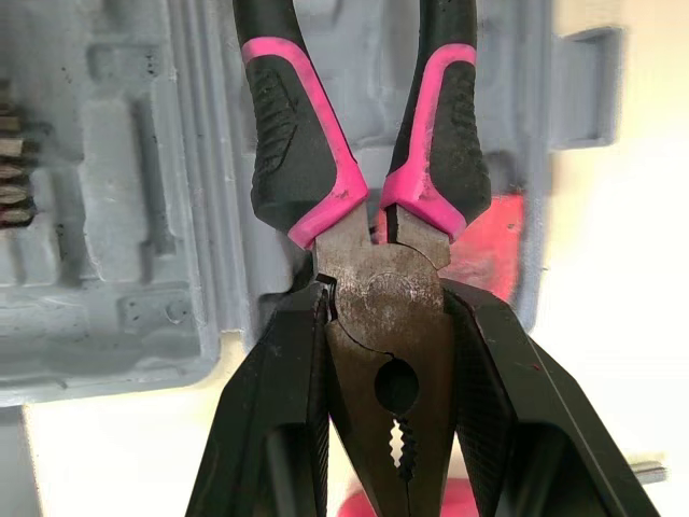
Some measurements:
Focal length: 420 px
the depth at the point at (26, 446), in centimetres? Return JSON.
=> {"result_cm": 17.1}
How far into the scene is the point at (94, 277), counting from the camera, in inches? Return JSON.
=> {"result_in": 6.1}
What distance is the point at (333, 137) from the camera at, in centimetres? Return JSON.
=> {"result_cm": 8.3}
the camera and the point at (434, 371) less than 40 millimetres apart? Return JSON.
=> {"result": false}
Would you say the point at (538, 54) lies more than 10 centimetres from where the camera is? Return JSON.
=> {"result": true}
